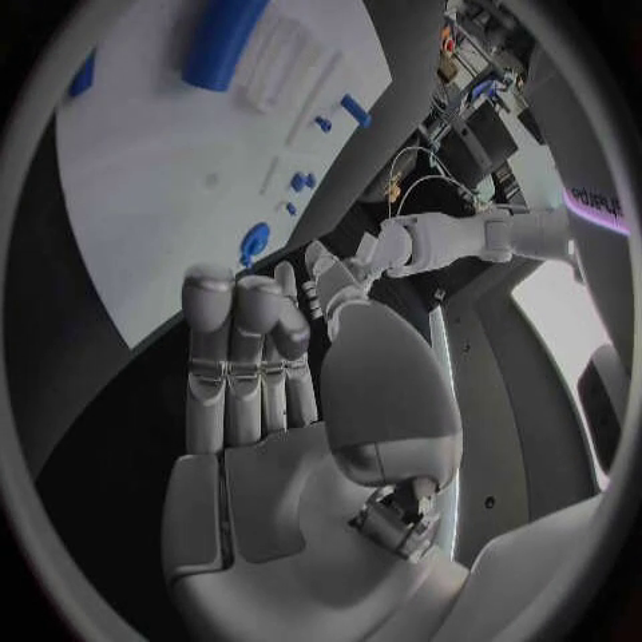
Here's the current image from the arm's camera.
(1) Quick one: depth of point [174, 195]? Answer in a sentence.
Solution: It's roughly 11.7 cm from the lens.
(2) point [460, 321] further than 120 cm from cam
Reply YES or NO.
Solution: YES
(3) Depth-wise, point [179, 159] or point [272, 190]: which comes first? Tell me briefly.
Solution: Point [179, 159], it seems.
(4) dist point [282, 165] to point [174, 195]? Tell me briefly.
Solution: Close to 14.6 cm.
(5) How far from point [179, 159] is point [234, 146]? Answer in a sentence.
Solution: I'd say 5.6 cm.
